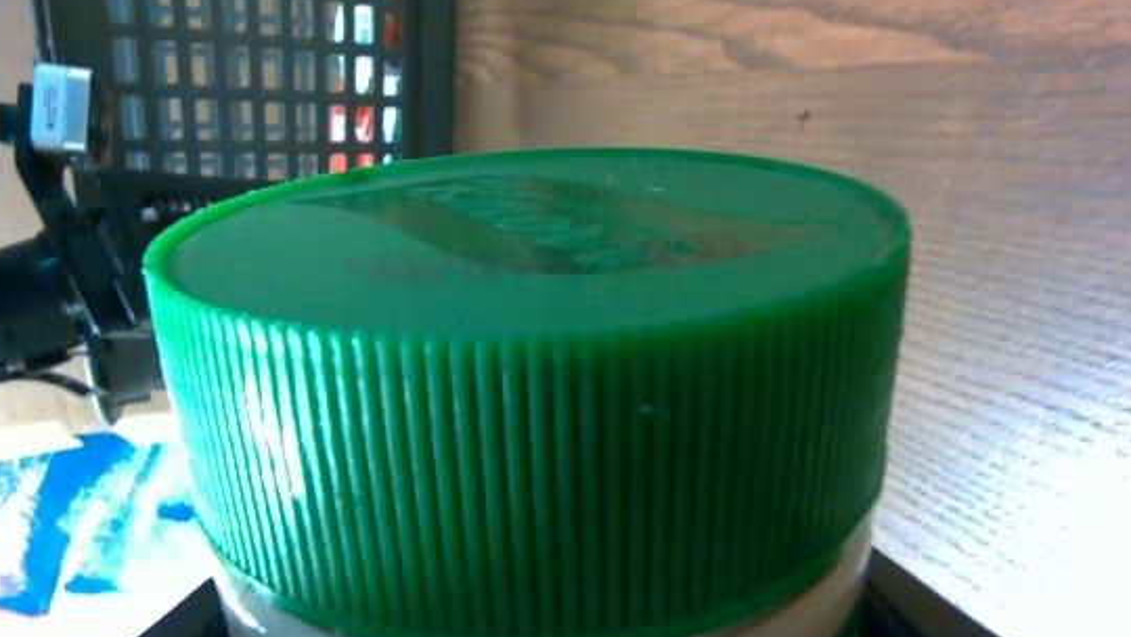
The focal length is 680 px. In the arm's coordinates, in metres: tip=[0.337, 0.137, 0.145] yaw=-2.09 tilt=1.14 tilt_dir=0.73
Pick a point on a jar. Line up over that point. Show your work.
Jar: pixel (528, 357)
Where the gripper would land: (1117, 440)
Error right in the image ≈ 0.037 m (measured parallel to the ground, though from here the point appears left of the landing spot)
Error up in the image ≈ 0.038 m
Image right, in the arm's axes = (cos(yaw), sin(yaw)) = (cos(-2.09), sin(-2.09)) = (-0.496, -0.868)
Image up, in the arm's axes = (-sin(yaw), cos(yaw)) = (0.868, -0.496)
Move = error right × image right + error up × image up = 0.037 × (-0.496, -0.868) + 0.038 × (0.868, -0.496) = (0.015, -0.051) m
New position = tip + move = (0.337, 0.137) + (0.015, -0.051) = (0.352, 0.086) m
Length of the move = √(0.015² + (-0.051)²) = 0.053 m
Lined up before moving (within 0.02 m)? 0.053 ≥ 0.02, so no
